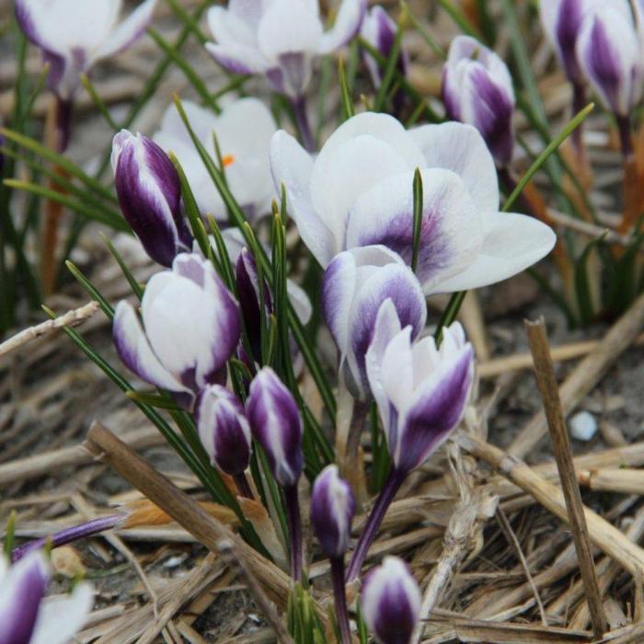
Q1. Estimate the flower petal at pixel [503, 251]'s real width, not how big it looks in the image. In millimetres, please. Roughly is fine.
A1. About 15 mm

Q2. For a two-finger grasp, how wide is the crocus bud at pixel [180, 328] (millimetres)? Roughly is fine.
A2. About 27 mm

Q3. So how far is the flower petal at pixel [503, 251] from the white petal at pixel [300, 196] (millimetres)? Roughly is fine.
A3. About 47 mm

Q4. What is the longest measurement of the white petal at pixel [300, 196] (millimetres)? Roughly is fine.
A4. About 31 mm

